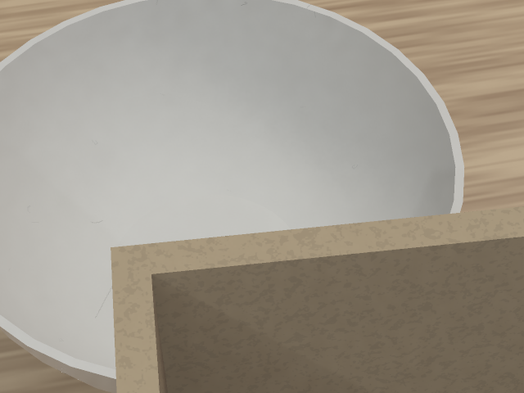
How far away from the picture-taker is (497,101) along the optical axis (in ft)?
1.685

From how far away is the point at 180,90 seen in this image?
18.86 inches

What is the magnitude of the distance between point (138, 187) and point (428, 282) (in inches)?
9.28

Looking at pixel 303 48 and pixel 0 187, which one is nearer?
pixel 0 187

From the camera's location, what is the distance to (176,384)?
0.275 metres

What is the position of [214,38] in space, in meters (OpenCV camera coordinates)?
(-0.019, -0.062, 0.473)

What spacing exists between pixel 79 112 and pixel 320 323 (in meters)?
0.227

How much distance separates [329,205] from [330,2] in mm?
133

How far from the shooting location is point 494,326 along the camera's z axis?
0.272 m

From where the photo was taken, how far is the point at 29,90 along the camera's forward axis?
450 mm

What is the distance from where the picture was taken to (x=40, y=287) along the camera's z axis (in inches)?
16.91

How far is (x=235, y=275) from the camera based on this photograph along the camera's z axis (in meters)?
0.247

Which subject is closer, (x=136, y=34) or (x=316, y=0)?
(x=136, y=34)

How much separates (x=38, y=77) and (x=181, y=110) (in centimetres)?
6.0

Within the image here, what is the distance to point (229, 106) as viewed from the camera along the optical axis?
1.577 ft

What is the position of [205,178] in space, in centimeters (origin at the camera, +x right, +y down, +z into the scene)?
(-2.2, -0.7, 47.9)

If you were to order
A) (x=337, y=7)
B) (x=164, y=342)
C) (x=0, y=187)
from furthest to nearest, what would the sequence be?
(x=337, y=7)
(x=0, y=187)
(x=164, y=342)
